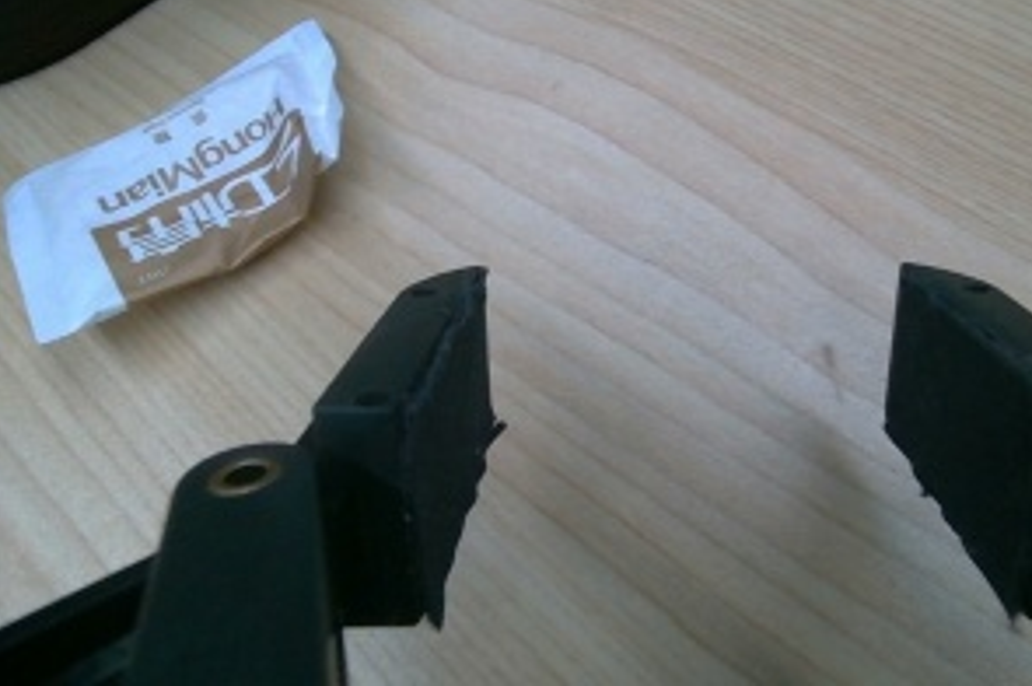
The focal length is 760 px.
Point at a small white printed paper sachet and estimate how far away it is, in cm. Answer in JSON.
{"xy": [148, 211], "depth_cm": 13.8}
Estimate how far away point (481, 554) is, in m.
0.12
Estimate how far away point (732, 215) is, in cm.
14.1
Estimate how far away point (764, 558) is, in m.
0.11
